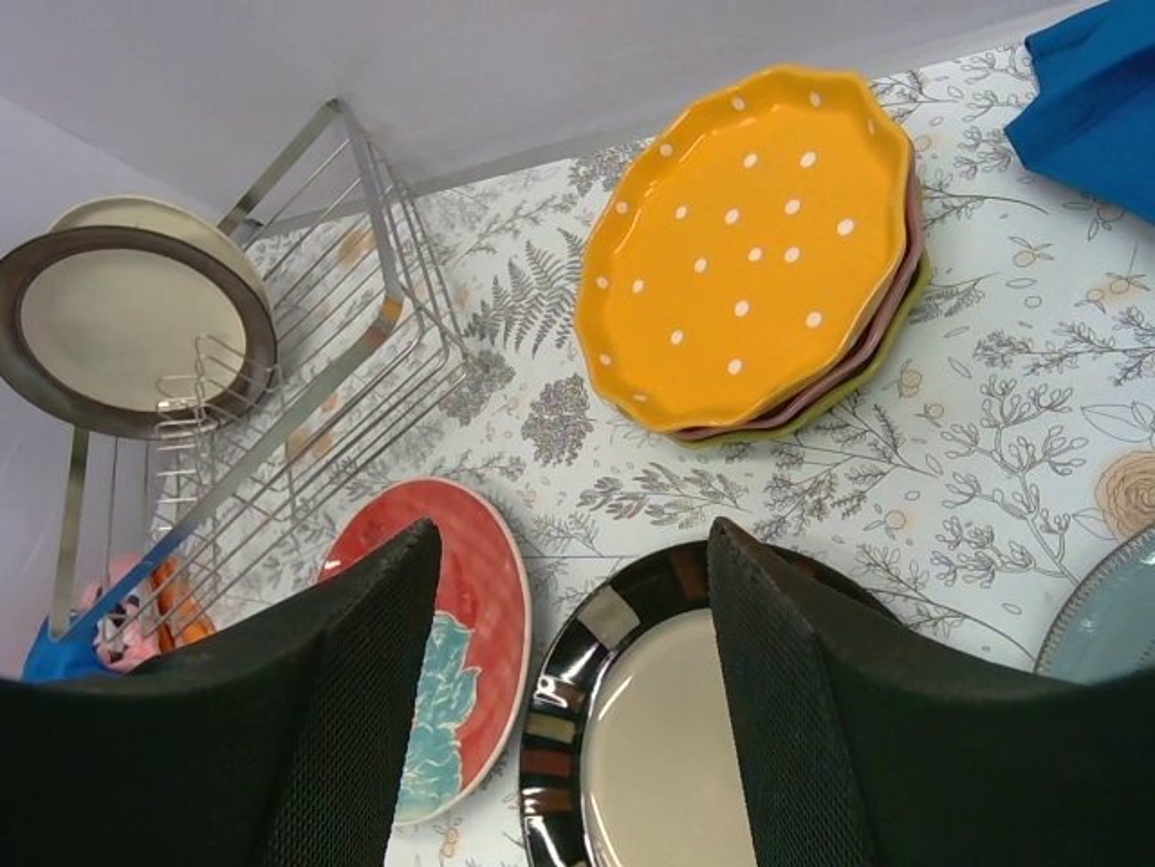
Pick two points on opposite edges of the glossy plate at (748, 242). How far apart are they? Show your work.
Physical size ≈ 18.7 cm
Opposite edges: (602, 395), (883, 114)
Apparent size = √((883 − 602)² + (395 − 114)²) = 397 px
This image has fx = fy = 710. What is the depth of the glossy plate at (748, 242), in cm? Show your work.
Depth = focal length × physical size ÷ apparent size = 710 × 18.7 ÷ 397 = 33.4 cm
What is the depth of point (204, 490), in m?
0.709
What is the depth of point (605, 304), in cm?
42.4
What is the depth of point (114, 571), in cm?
69.5
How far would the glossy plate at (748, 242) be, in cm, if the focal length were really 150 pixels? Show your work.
Depth = focal length × physical size ÷ apparent size = 150 × 18.7 ÷ 397 = 7.1 cm
